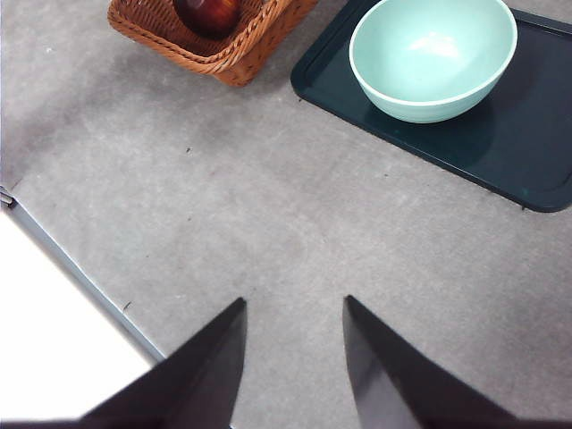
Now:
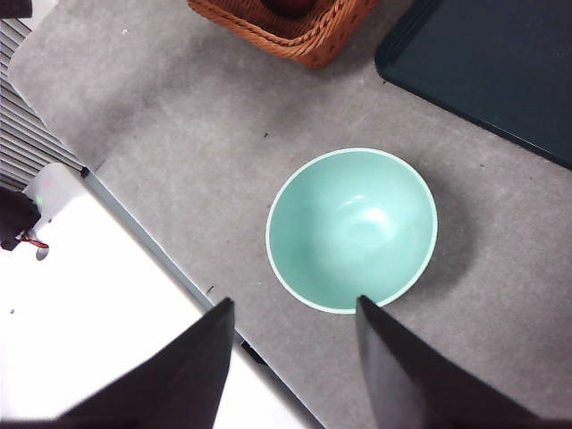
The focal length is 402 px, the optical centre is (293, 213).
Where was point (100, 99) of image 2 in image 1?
[20, 117]
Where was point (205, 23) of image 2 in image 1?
[129, 43]
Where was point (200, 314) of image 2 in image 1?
[116, 332]
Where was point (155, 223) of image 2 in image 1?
[72, 241]
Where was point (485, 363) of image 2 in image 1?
hidden
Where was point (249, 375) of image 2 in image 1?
hidden
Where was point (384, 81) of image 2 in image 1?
[300, 99]
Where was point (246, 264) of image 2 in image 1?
[165, 277]
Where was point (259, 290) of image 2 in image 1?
[178, 304]
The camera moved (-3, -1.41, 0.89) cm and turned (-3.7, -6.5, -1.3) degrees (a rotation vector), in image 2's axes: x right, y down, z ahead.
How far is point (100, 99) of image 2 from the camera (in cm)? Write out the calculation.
Same point in image 1: (20, 117)
Lens distortion: small
Without the rotation = (20, 117) rotated by (3.7, 6.5, 1.3) degrees = (80, 91)
Disparity in x = 80 − 100 = -20 px
Pixels from centre = 80 − 293 = -213 px
Depth = (focal length × move right − pixels from centre × move ahead) / disparity = (402 × (-3) − (-213) × 0.89) / (-20) = (-1206 − (-189.57)) / (-20) = -1016.43 / (-20) = 50.8 cm
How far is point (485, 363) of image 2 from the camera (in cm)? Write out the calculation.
Same point in image 1: hidden, so can't triangulate
Depth by eye ≈ 26.7 cm
